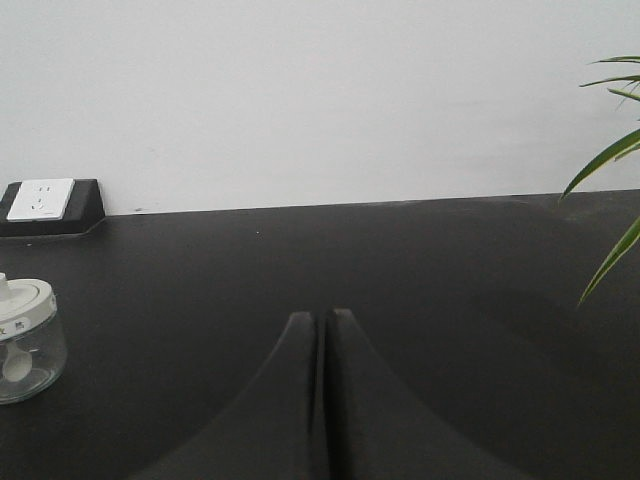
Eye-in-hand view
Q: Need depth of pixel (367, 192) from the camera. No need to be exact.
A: Roughly 89 centimetres from the viewpoint.
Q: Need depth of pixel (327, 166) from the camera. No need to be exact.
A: Roughly 87 centimetres from the viewpoint.
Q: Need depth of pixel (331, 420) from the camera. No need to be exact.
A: Roughly 9 centimetres from the viewpoint.
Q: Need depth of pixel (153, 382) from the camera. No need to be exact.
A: Roughly 43 centimetres from the viewpoint.
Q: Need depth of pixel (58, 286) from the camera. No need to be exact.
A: Roughly 61 centimetres from the viewpoint.
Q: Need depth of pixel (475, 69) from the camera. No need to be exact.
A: Roughly 82 centimetres from the viewpoint.
